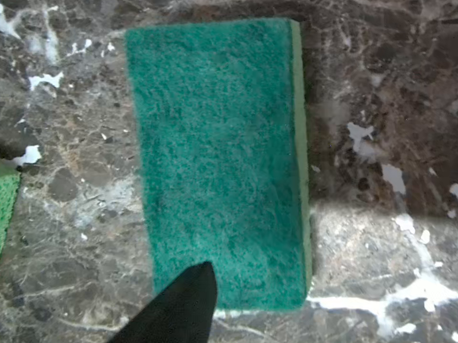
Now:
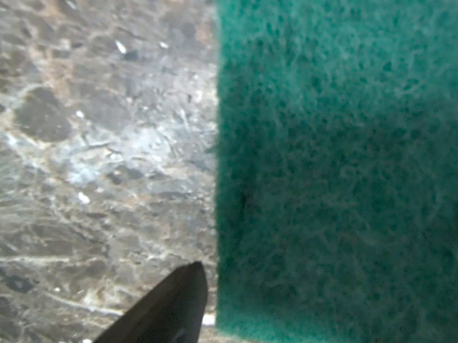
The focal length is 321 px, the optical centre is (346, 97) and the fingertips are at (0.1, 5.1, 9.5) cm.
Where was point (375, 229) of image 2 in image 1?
[228, 207]
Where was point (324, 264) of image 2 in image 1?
[207, 237]
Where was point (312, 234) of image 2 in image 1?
[196, 217]
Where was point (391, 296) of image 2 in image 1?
[248, 252]
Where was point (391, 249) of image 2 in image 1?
[239, 218]
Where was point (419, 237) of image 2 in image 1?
[252, 207]
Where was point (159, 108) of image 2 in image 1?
[124, 167]
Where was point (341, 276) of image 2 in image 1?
[217, 243]
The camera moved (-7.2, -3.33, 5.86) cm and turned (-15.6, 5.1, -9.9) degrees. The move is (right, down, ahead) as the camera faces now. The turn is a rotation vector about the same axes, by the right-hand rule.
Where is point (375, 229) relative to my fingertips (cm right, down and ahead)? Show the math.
Match in image 1: (228, 207)
Lens distortion: small
Without the rotation = (228, 207) rotated by (15.6, -5.1, 9.9) degrees = (191, 95)
Parallax in x = 191 - 375 = -184 px
Pixels from centre = 191 - 346 = -155 px
Depth = (focal length * move right - pixels from centre * move ahead) / parallax = (321 * (-7.2) - (-155) * 5.86) / (-184) = (-2311.2 - (-908.3)) / (-184) = -1402.9 / (-184) = 7.6 cm
Right of the camera ~ 0.7 cm
Down from the camera ~ 2.9 cm
Offset = (right, down, depth) - fingertips = (0.7, 2.9, 7.6) - (0.1, 5.1, 9.5) = (0.6, -2.2, -1.9) cm
Would closing now pinch that exact spot? no
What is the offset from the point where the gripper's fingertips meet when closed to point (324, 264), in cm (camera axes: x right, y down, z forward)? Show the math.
Match in image 1: (207, 237)
Lens distortion: small
Without the rotation = (207, 237) rotated by (15.6, -5.1, 9.9) degrees = (168, 119)
Parallax in x = 168 - 324 = -156 px
Pixels from centre = 168 - 346 = -178 px
Depth = (focal length * move right - pixels from centre * move ahead) / parallax = (321 * (-7.2) - (-178) * 5.86) / (-156) = (-2311.2 - (-1043.08)) / (-156) = -1268.12 / (-156) = 8.1 cm
Right of the camera ~ -0.6 cm
Down from the camera ~ 4.0 cm
Offset = (right, down, depth) - fingertips = (-0.6, 4.0, 8.1) - (0.1, 5.1, 9.5) = (-0.7, -1.1, -1.4) cm
Would closing now pinch that exact spot? maybe
